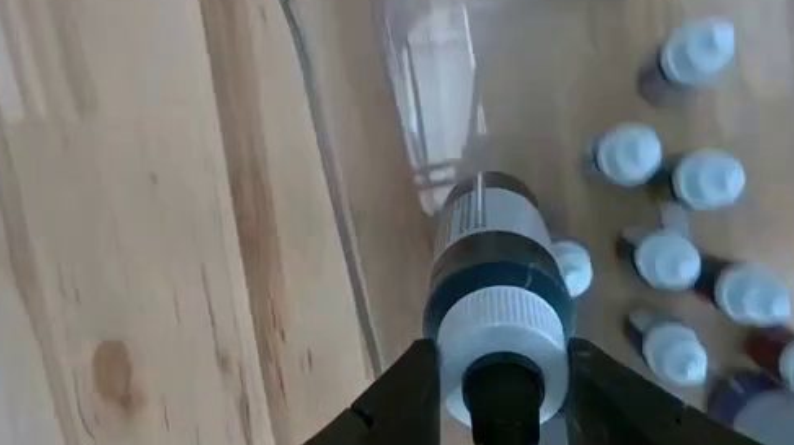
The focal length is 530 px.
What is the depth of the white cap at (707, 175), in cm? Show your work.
True size: about 1.8 cm
Endpoints: (704, 151), (713, 207)
Apparent size = sqrt((713 - 704)^2 + (207 - 151)^2) = 57 px
Depth = focal length * true size / apparent size = 530 * 1.8 / 57 = 16.7 cm
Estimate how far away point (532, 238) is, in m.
0.13
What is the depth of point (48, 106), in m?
0.21
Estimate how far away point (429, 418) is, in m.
0.08
